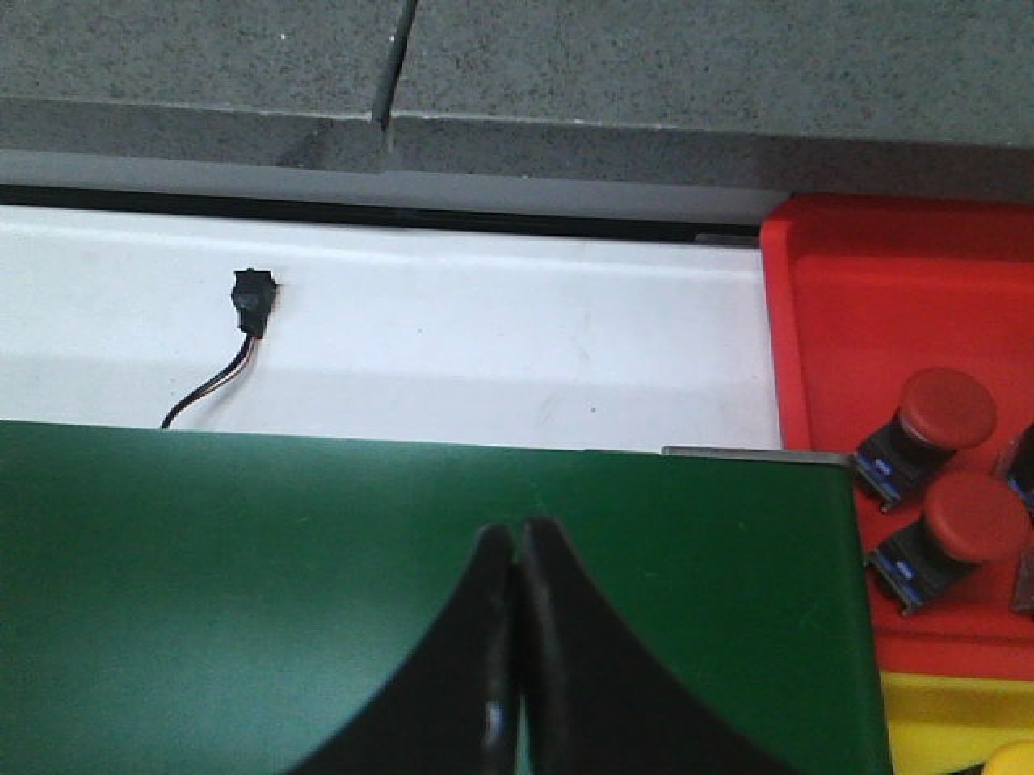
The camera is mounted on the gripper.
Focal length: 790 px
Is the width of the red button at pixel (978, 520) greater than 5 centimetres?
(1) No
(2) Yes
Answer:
1
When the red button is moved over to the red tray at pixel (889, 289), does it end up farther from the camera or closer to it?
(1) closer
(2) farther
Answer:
2
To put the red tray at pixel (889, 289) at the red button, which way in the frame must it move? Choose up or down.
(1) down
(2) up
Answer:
1
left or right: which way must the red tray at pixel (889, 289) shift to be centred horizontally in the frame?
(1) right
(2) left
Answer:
2
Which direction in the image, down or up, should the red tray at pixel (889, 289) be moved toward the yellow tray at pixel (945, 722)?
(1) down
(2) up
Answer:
1
